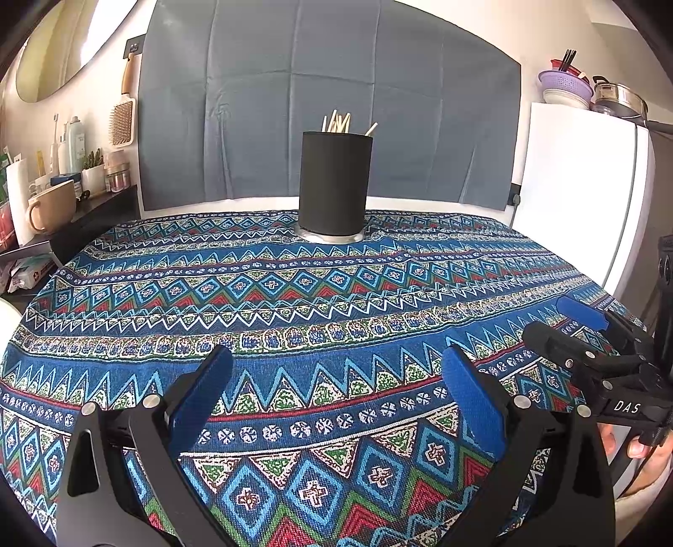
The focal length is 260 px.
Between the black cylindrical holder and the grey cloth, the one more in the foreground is the black cylindrical holder.
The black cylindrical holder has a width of 4.0 inches.
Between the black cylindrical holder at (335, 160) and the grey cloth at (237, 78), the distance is 14.7 inches.
